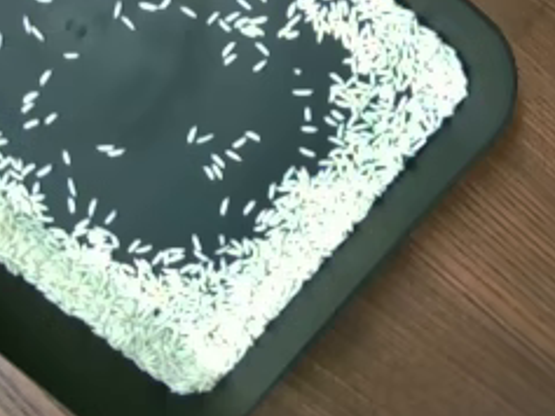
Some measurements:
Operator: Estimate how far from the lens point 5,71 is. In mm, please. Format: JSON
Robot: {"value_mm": 283}
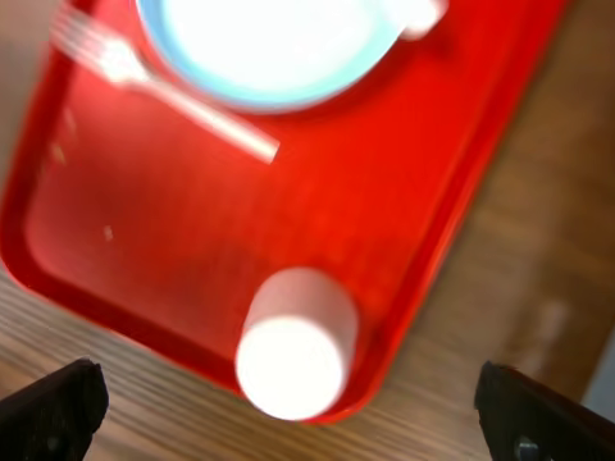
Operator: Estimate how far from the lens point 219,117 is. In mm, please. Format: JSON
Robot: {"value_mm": 286}
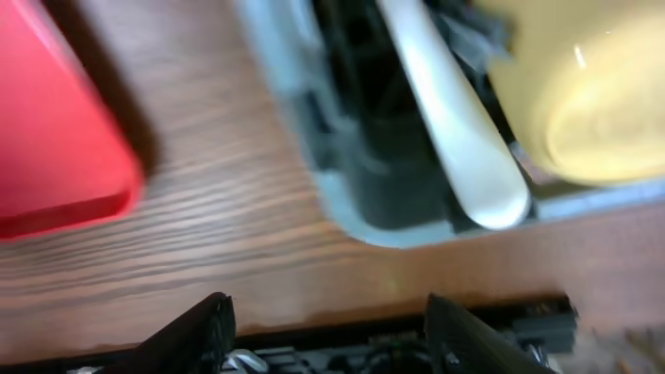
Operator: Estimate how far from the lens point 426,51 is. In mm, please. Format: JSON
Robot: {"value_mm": 112}
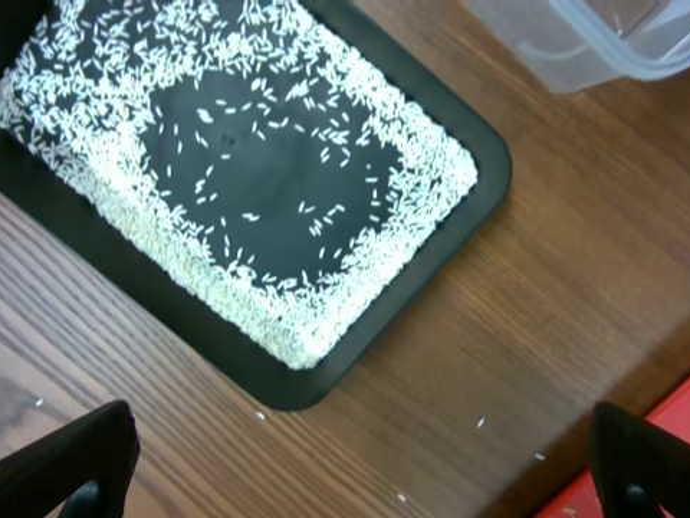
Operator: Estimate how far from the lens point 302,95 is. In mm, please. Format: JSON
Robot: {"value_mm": 263}
